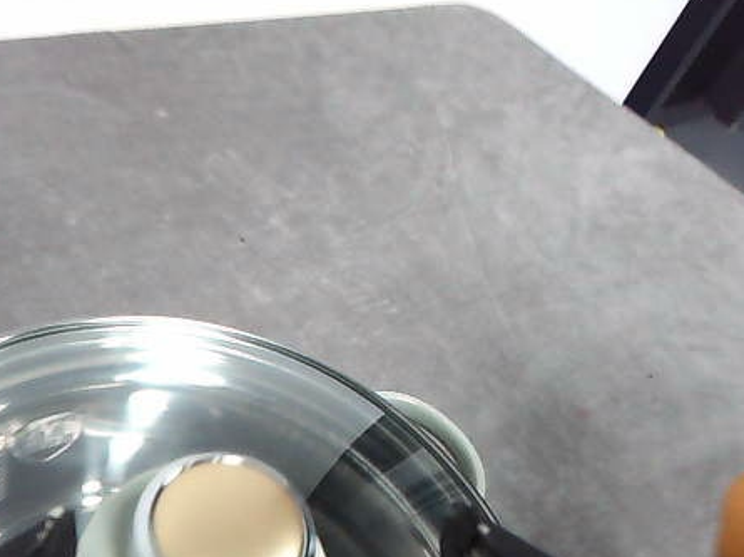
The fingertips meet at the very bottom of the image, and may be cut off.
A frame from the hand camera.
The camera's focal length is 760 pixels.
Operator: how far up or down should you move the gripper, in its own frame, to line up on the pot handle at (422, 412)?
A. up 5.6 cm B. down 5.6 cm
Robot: B
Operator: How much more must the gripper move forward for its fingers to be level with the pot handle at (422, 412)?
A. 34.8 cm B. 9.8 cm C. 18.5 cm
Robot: C
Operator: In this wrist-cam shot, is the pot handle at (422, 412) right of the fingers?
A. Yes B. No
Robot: A
